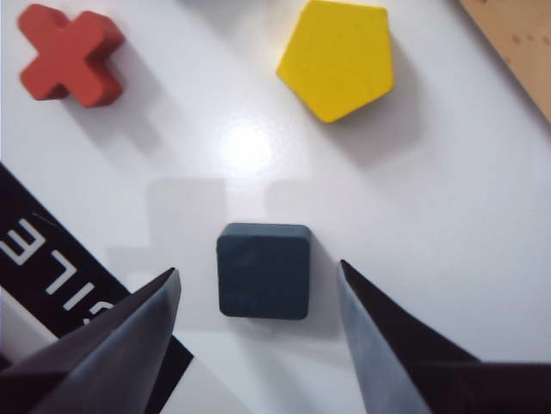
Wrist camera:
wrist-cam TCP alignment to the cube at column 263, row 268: Right by 0.2 cm, up by 0.3 cm.
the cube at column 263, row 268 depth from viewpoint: 13.5 cm.
